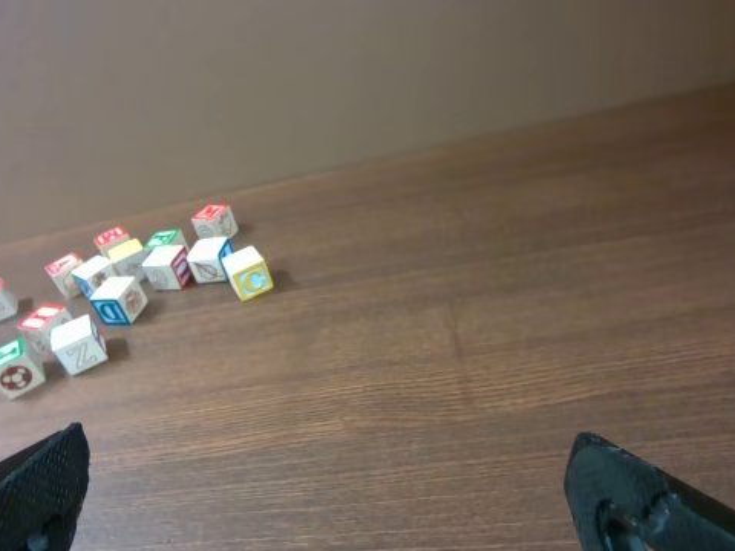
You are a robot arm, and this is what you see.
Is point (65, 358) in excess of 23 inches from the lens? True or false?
False

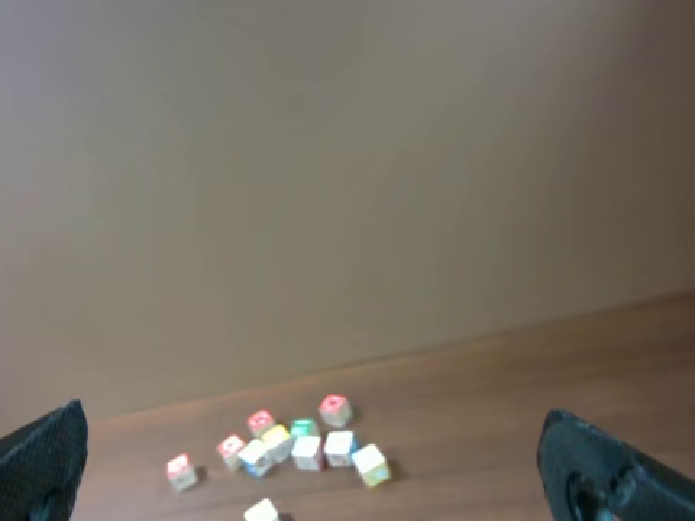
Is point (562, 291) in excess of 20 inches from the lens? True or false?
True

